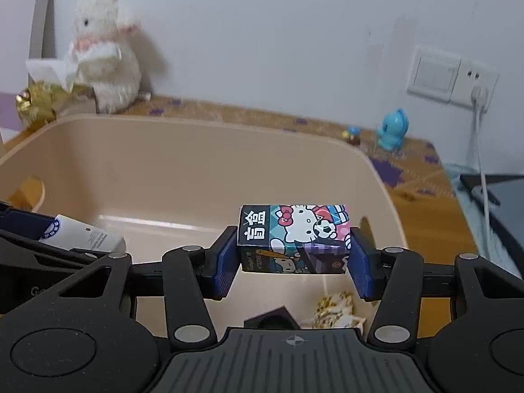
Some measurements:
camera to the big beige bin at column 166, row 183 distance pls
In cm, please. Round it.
~32 cm
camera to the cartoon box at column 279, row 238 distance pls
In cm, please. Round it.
~13 cm
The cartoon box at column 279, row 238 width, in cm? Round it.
~3 cm
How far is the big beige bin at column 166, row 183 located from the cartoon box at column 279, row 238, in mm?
~222 mm
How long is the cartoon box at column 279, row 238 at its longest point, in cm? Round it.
~4 cm
